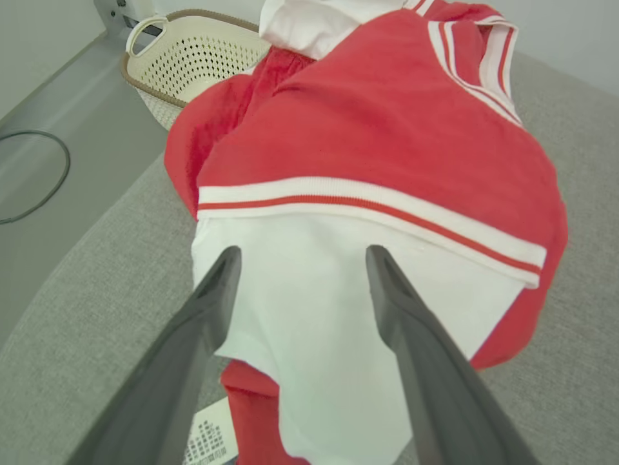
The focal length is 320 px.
**Question:** quick check: the garment at (377,148) or point (81,286) closer to cam?
**Answer:** garment at (377,148)

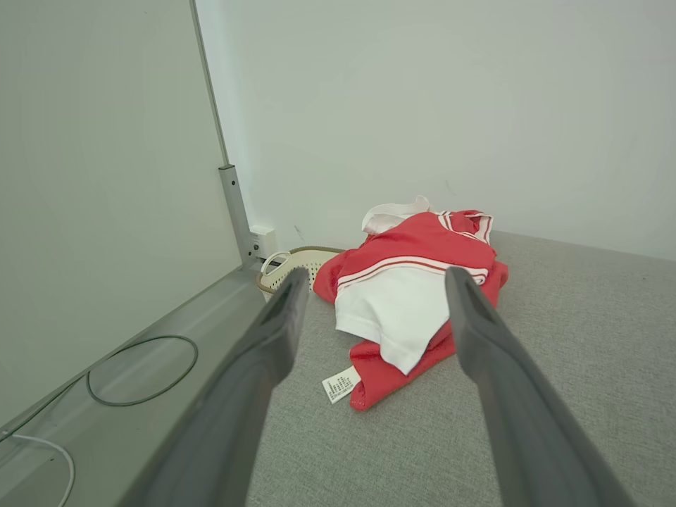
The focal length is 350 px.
**Question:** quick check: point (351,187) or the garment at (408,295) closer to cam?
**Answer:** garment at (408,295)

